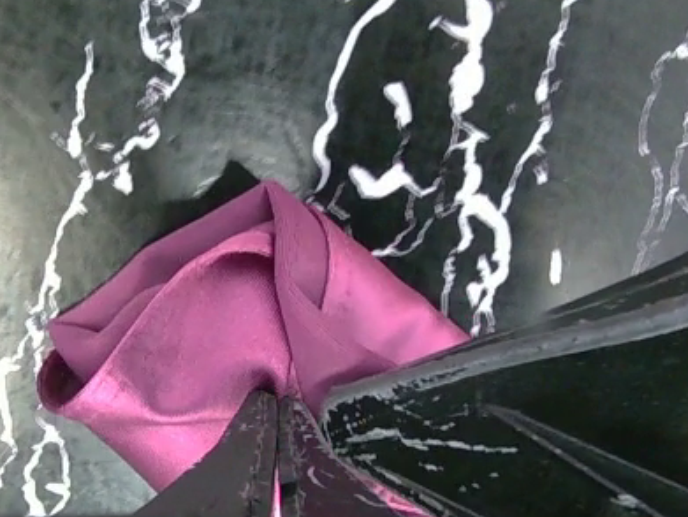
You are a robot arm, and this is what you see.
I need to know if the surface at (541, 291) is closer than 10 centimeters to the camera.
no

I need to know if the napkin @ (236, 310) is closer than 30 centimeters to the camera.
yes

I need to know if the surface at (21, 127) is closer than 31 centimeters to the camera.
yes

I need to know if the surface at (296, 106) is closer than 11 centimeters to the camera.
no

I need to know if the surface at (275, 88) is closer than 40 centimeters to the camera.
yes

I need to know if the surface at (308, 398) is closer than 7 centimeters to the camera.
no

Give me the depth of the surface at (250, 224). No need to be exact.
15 centimeters

